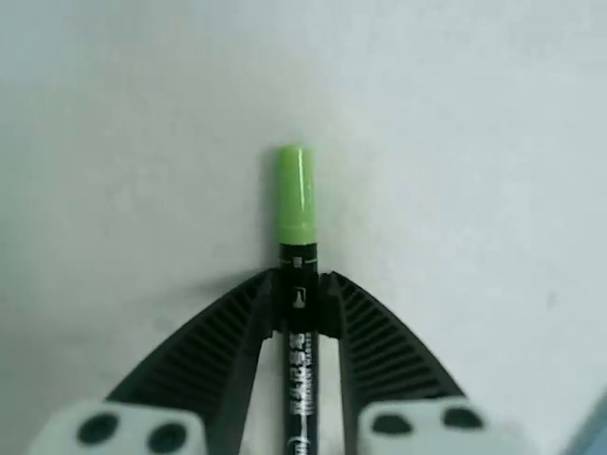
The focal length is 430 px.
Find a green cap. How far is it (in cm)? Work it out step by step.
Location: (296, 190)
Endpoints: (294, 145), (296, 244)
Apparent size = √((296 − 294)² + (244 − 145)²) = 99 px
Actual size ≈ 2.9 cm
Depth = focal length × actual size ÷ apparent size = 430 × 2.9 ÷ 99 = 12.6 cm
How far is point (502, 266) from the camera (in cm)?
14.1
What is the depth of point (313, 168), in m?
0.126
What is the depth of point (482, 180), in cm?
13.2
